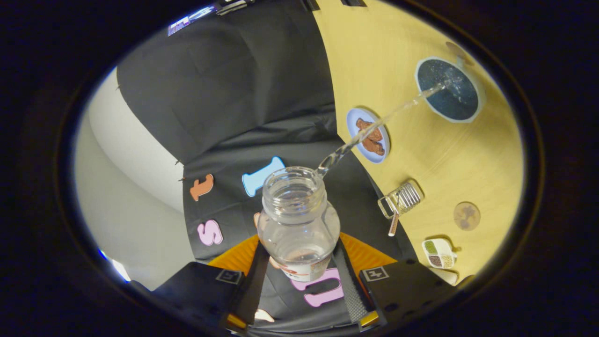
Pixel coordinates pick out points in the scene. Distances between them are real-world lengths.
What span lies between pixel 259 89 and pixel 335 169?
0.677 m

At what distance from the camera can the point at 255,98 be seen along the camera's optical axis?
2.584 ft

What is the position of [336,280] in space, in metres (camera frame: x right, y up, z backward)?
(0.146, -0.553, -0.523)

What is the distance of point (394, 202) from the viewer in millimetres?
330

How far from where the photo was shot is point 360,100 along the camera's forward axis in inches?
15.22

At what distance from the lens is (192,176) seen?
1.105 m

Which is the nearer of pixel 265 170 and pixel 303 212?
pixel 303 212

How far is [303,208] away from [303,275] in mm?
102

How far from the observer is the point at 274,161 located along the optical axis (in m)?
0.876

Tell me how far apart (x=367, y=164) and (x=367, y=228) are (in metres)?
0.319

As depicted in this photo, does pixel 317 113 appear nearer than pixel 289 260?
No

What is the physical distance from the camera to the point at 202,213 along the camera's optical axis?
88.1 cm

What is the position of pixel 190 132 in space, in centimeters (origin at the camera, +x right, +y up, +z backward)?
(-84.9, 35.7, -87.4)

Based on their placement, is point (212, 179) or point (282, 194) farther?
point (212, 179)

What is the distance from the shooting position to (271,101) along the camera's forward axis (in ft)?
2.751

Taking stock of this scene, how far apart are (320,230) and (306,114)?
3.215ft

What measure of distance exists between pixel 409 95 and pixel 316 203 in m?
0.307

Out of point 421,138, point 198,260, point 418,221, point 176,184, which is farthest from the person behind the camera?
point 176,184

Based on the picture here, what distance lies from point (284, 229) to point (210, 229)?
0.992 metres

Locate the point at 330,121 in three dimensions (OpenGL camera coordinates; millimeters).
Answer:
(163, 371, -879)

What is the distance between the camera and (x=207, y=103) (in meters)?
0.709

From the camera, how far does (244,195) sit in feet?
2.745

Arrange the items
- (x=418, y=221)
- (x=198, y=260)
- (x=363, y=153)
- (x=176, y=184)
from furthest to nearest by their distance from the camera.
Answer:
(x=176, y=184), (x=198, y=260), (x=363, y=153), (x=418, y=221)
